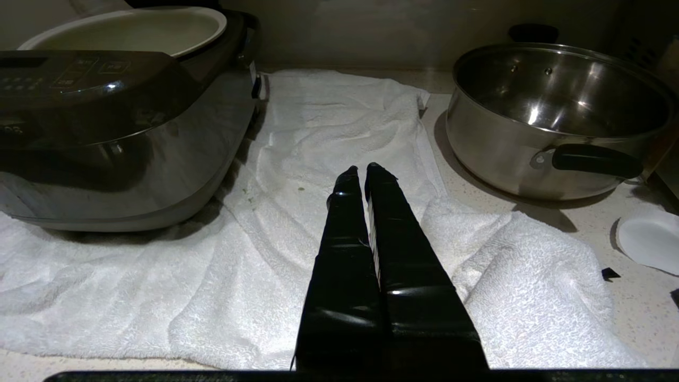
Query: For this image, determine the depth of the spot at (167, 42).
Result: Roughly 20.3 inches.
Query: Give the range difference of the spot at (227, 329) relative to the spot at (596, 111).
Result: Roughly -6.5 inches.
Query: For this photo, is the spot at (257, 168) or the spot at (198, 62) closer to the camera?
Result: The spot at (198, 62).
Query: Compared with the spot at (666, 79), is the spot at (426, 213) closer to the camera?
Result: Yes.
